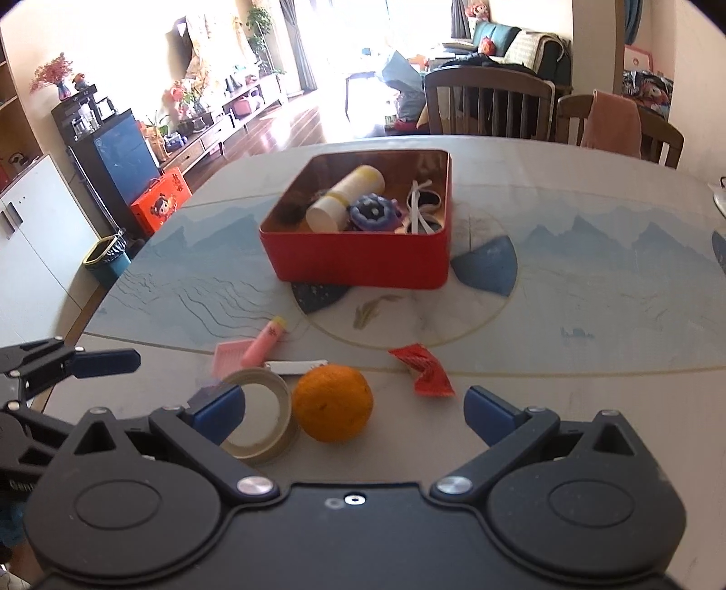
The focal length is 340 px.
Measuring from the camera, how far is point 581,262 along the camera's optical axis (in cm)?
29.7

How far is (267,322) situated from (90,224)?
2.017 m

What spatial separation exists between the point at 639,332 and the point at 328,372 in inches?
10.99

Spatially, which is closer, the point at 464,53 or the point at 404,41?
the point at 464,53

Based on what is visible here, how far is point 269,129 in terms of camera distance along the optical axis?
317.5cm

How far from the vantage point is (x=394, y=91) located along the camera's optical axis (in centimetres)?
227.9

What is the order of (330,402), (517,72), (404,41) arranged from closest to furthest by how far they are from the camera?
(330,402) → (517,72) → (404,41)

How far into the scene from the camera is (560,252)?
1.022 ft

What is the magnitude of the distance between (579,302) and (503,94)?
104.4 cm

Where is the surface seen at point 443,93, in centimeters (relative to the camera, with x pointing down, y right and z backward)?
(-78.5, 31.3, -101.1)

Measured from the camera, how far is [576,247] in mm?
312

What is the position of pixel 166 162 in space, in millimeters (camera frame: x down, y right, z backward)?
(-1109, -1428, -2073)

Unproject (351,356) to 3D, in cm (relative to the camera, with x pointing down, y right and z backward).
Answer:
(3.7, -0.5, -27.7)

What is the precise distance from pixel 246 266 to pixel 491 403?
33.9cm

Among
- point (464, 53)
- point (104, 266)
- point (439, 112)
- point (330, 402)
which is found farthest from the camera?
point (464, 53)

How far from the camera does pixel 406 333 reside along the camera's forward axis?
282mm

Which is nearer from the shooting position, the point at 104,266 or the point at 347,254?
the point at 347,254

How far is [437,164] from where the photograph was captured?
1.248 feet

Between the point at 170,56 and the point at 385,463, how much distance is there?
3.599m

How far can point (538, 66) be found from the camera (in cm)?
131.6

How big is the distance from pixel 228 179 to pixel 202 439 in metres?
0.609

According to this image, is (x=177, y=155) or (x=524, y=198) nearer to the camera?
(x=524, y=198)

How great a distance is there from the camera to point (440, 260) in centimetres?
28.4
